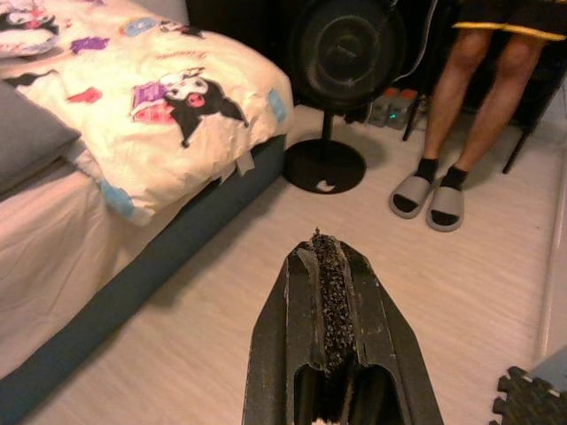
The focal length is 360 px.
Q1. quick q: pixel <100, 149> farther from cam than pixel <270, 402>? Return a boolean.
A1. True

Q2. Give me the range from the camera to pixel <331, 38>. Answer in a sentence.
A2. It's about 102.0 centimetres away.

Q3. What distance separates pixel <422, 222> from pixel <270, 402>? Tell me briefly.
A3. About 117.2 centimetres.

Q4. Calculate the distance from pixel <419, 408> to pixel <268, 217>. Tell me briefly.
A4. roughly 110.8 centimetres

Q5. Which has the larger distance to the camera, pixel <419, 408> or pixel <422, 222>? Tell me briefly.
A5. pixel <422, 222>

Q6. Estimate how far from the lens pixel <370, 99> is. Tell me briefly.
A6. 106.3 centimetres, roughly.

